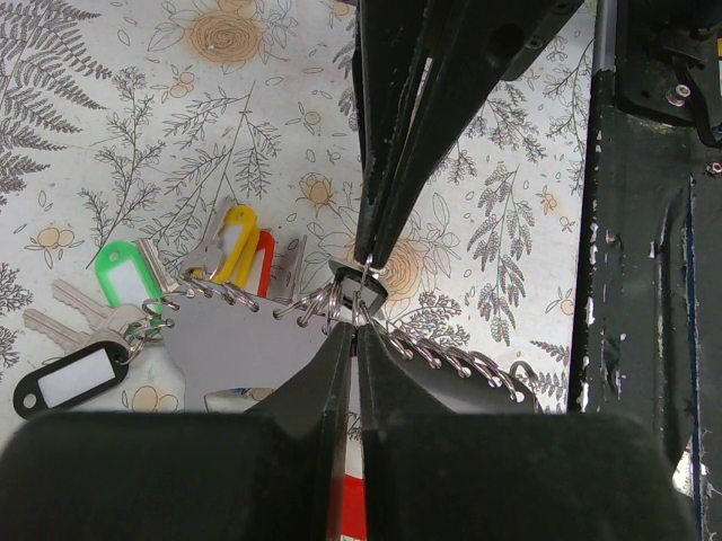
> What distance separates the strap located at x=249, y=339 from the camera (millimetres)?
about 164 mm
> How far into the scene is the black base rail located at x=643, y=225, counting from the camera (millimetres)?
about 258 mm
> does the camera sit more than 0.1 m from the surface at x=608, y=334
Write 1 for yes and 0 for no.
1
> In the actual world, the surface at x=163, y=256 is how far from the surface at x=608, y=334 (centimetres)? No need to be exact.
about 23 cm
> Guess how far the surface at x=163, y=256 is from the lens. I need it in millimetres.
about 215 mm
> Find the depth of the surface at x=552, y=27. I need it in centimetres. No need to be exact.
about 13 cm
